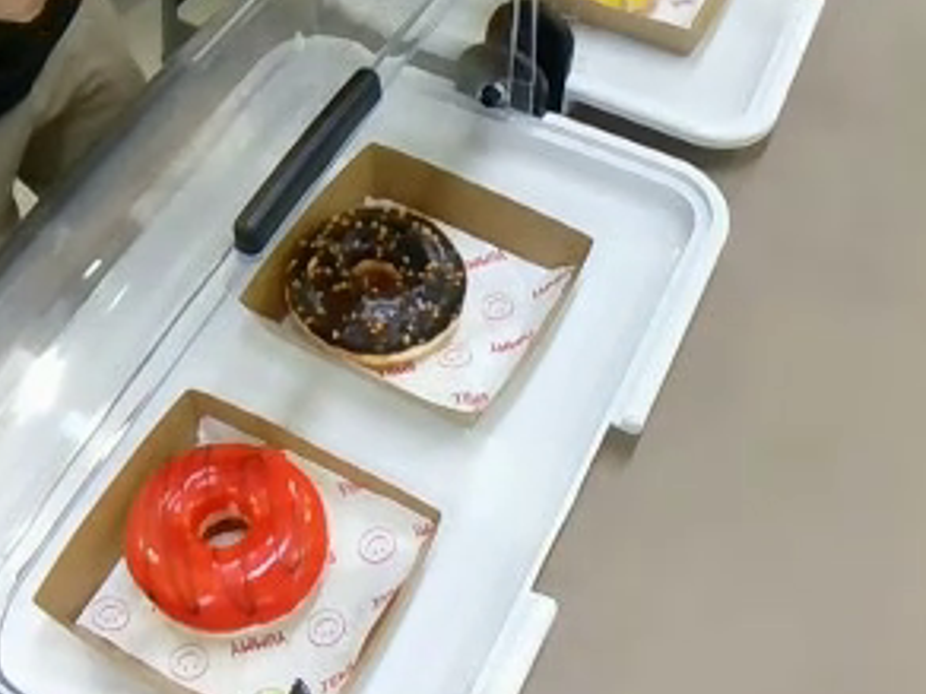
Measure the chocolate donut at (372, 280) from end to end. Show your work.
Actual size ≈ 9.5 cm
Edges: (300, 244), (456, 322)
Size in pixels = √((456 - 300)² + (322 - 244)²) = 174 px
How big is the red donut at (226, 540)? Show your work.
Actual size ≈ 8.9 cm
Edges: (128, 538), (325, 538)
Size in pixels = 325 - 128 = 197 px
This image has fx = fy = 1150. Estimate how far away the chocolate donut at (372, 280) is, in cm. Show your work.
Depth = focal length × actual size / size in pixels = 1150 × 9.5 / 174 = 62.8 cm
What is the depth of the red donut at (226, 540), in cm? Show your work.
Depth = focal length × actual size / size in pixels = 1150 × 8.9 / 197 = 52.0 cm
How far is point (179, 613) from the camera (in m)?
0.475
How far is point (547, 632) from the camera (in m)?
0.497
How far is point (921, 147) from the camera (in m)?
0.723
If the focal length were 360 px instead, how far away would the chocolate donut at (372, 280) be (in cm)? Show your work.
Depth = focal length × actual size / size in pixels = 360 × 9.5 / 174 = 19.7 cm
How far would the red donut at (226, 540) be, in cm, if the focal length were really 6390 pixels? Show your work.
Depth = focal length × actual size / size in pixels = 6390 × 8.9 / 197 = 288.7 cm
